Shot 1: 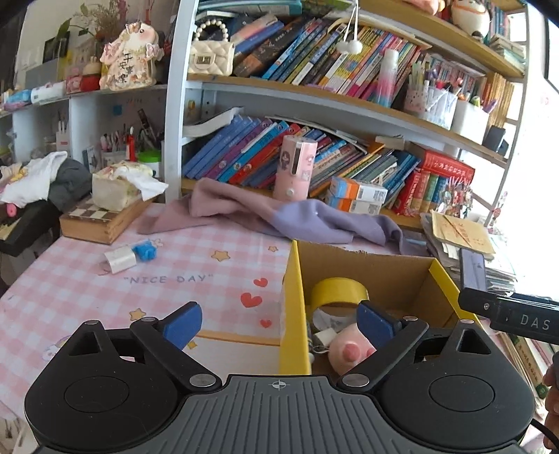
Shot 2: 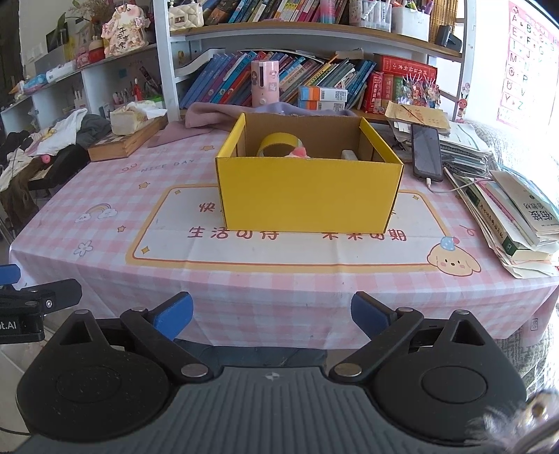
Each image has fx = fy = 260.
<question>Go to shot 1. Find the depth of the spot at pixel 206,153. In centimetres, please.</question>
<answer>Seen from the camera, the spot at pixel 206,153 lies at a depth of 64.9 centimetres.</answer>
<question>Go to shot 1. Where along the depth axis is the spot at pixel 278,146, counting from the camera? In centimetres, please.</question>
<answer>By my estimate, the spot at pixel 278,146 is 63.7 centimetres from the camera.</answer>
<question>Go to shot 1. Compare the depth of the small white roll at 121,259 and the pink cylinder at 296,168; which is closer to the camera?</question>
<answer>In the depth comparison of the small white roll at 121,259 and the pink cylinder at 296,168, the closer one is the small white roll.</answer>
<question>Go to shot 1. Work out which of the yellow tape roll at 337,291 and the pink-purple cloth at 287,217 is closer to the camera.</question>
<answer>The nearer to the camera, of the yellow tape roll at 337,291 and the pink-purple cloth at 287,217, is the yellow tape roll.</answer>
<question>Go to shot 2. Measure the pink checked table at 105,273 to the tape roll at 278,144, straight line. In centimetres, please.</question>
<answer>The actual distance between the pink checked table at 105,273 and the tape roll at 278,144 is close to 35.0 centimetres.</answer>
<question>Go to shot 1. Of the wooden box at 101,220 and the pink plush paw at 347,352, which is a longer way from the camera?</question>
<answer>Seen from the camera, of the wooden box at 101,220 and the pink plush paw at 347,352 the further one is the wooden box.</answer>
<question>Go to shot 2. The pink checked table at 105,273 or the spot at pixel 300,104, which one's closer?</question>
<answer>In the comparison between the spot at pixel 300,104 and the pink checked table at 105,273, the closer to the camera is the pink checked table at 105,273.</answer>
